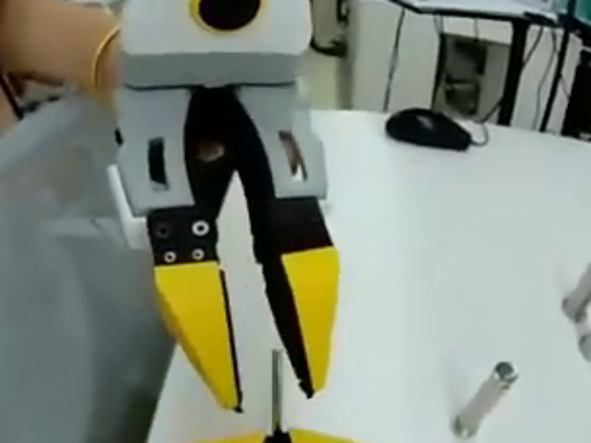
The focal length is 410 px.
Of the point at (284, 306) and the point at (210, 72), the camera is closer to the point at (284, 306).
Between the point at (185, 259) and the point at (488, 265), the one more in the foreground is the point at (185, 259).
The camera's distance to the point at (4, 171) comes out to 19 cm.
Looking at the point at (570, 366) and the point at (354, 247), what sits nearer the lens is the point at (570, 366).
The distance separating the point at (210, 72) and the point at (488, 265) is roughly 28 cm.
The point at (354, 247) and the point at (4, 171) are 27 cm apart.
